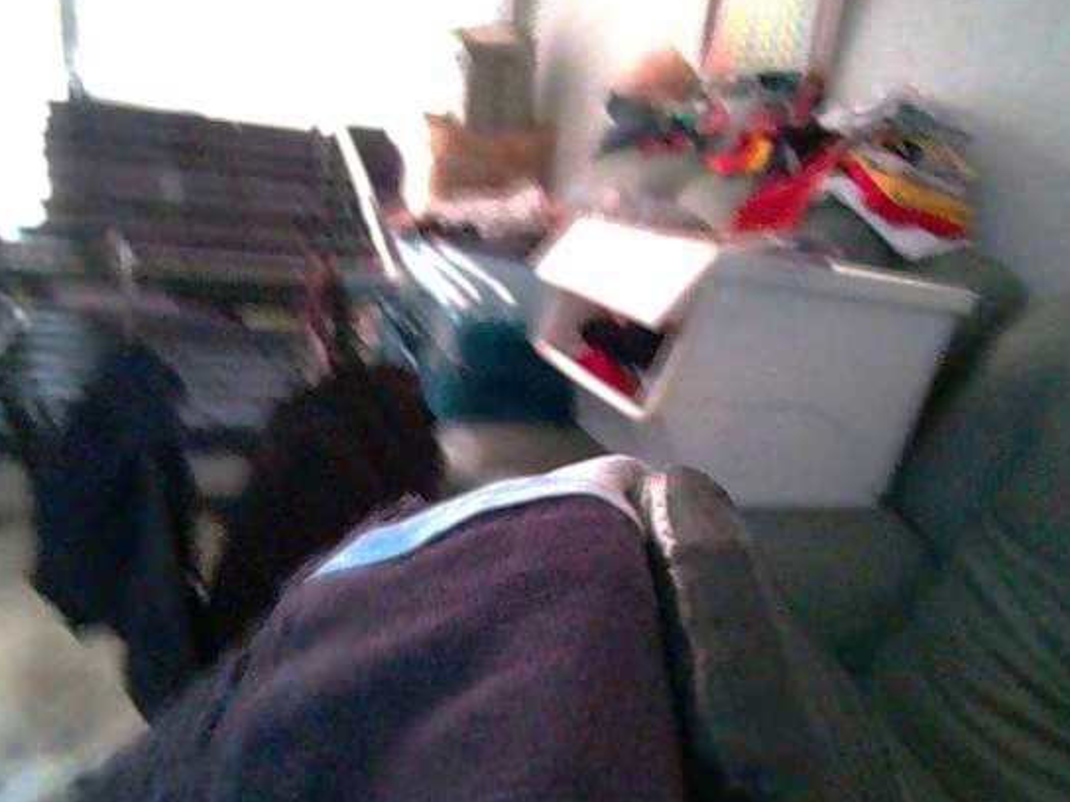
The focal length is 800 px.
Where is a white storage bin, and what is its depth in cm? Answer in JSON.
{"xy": [842, 380], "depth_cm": 83.9}
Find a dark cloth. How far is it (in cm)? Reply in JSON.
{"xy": [427, 700], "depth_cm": 6.2}
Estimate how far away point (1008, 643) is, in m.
0.718
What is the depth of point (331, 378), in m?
0.648
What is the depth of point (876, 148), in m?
1.072
